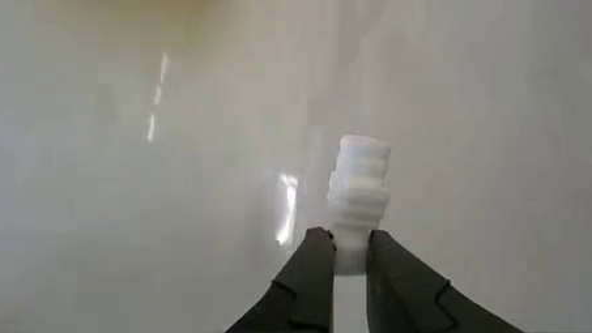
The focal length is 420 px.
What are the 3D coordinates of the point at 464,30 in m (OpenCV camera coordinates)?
(0.096, -0.078, 0.239)

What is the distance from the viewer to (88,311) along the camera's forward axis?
0.18 meters

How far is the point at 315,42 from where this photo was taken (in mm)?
222

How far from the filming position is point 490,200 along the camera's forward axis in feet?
0.73

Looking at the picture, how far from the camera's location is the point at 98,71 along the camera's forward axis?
0.20m

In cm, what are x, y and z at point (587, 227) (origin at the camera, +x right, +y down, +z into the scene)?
(16.5, 3.5, 23.1)

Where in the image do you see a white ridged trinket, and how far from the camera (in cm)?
[361, 186], 10.4 cm

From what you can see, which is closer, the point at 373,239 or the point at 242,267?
the point at 373,239

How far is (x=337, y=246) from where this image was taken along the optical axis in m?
0.10

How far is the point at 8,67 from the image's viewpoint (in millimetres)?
194

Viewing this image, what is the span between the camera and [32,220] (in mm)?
184

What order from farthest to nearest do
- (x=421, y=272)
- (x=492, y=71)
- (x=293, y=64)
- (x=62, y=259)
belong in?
(x=492, y=71)
(x=293, y=64)
(x=62, y=259)
(x=421, y=272)

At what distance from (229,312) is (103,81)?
121 millimetres

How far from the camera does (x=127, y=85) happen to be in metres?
0.20

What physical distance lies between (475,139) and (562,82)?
0.07m

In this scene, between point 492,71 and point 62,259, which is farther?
point 492,71

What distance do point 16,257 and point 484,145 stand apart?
0.23 meters

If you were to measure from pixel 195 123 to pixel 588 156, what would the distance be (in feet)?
0.73
